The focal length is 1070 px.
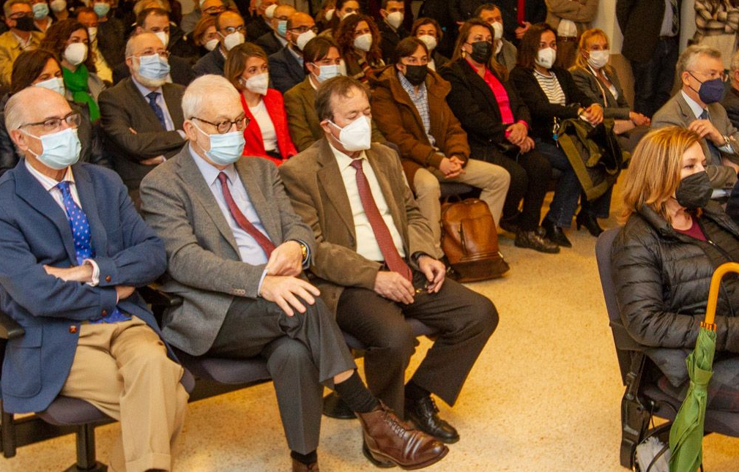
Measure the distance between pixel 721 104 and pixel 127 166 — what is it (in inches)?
109

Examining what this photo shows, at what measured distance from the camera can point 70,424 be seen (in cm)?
284

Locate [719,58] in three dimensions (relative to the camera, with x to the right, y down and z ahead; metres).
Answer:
(1.64, -0.83, 4.96)

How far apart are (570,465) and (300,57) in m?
3.25

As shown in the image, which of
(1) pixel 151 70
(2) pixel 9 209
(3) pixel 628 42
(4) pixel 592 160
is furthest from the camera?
(3) pixel 628 42

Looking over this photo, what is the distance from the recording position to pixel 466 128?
18.8ft

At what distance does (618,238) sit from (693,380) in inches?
20.8

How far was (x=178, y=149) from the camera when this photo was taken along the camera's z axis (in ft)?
15.7

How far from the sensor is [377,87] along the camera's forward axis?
5.43m

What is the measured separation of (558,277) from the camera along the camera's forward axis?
5317 millimetres

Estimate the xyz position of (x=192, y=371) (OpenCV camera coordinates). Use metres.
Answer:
(-0.50, 0.38, 3.05)

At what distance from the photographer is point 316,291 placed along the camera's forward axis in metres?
3.04

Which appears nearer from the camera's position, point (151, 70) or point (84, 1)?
point (151, 70)

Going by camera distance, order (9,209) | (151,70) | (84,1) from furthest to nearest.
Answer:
1. (84,1)
2. (151,70)
3. (9,209)

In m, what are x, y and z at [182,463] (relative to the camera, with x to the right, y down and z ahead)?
(-0.59, 0.72, 3.41)

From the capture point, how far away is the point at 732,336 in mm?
2827

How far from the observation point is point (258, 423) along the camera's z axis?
3.70m

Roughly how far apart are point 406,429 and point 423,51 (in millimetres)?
2716

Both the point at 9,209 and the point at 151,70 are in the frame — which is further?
the point at 151,70

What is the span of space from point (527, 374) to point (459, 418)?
49 cm

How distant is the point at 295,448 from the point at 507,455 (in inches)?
32.6

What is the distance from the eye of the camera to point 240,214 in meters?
3.33

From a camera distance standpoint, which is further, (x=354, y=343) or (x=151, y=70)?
(x=151, y=70)
